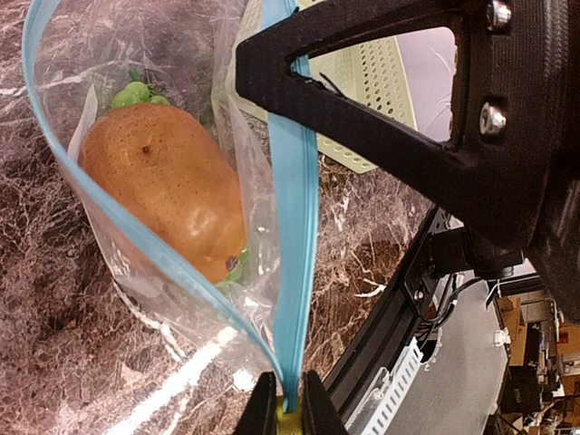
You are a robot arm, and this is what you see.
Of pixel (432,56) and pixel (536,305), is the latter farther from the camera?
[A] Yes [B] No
A
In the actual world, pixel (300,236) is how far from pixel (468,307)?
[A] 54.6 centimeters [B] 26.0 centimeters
A
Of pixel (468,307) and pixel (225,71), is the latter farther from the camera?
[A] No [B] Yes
A
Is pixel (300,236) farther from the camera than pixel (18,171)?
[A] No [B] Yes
A
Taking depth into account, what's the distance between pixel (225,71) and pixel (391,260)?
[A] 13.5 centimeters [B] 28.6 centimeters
B
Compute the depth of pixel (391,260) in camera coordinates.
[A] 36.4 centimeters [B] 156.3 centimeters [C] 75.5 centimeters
A
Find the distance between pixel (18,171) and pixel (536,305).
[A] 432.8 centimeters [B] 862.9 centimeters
A
